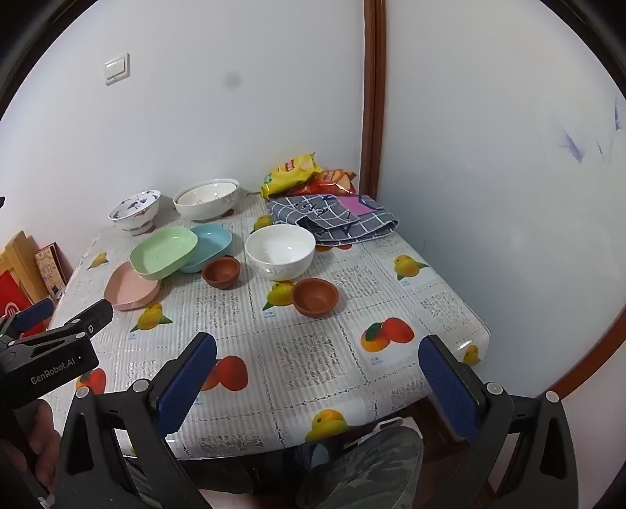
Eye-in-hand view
The distance between the lens and the point at (277,428) is 9.1 in.
A straight line from the point at (451,223) to the point at (340,357) would be 17.3 in long.
The actual distance between the point at (277,428) and the point at (236,304) is close to 8.4 in.
Ranking the point at (279,248) and the point at (236,304) by depth, the farther comes out as the point at (279,248).
The nearer to the camera, of the point at (340,357) and the point at (480,195), is the point at (340,357).
The point at (220,429) lies at roughly 8.7 in from the camera.
The distance from the camera to the point at (451,223) comes out to 20.8 in.
